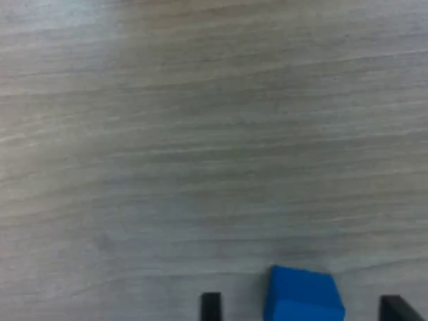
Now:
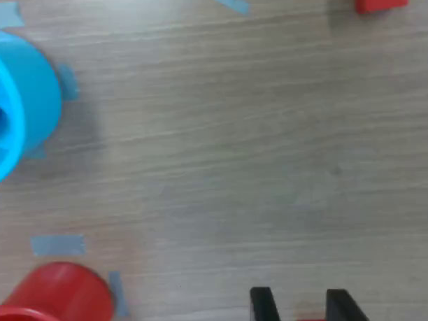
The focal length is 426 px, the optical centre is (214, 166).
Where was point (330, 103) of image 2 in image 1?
[77, 129]
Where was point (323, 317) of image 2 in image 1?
out of view
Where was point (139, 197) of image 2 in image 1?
out of view
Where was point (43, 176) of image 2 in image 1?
out of view
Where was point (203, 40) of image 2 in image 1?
out of view
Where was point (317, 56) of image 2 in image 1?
[41, 47]
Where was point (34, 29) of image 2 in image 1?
out of view
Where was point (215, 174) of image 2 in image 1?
out of view
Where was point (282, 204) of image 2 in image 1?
[26, 297]
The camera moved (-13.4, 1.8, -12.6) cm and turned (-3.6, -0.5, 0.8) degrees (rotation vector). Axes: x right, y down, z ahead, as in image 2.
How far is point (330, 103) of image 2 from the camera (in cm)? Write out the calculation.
In image 1: (77, 129)
Lens distortion: small
With the camera's turn undone = (77, 129) rotated by (3.6, 0.5, -0.8) degrees = (79, 104)
Parallax in x = 79 - 330 = -251 px
Pixels from centre = 79 - 214 = -135 px
Depth = (focal length × move right - pixels from centre × move ahead) / parallax = (426 × (-13.4) - (-135) × (-12.6)) / (-251) = (-5708.4 - 1701) / (-251) = -7409.4 / (-251) = 29.5 cm
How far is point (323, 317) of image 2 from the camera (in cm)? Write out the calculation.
In image 1: out of view, so can't triangulate
Estimated depth ≈ 35.3 cm
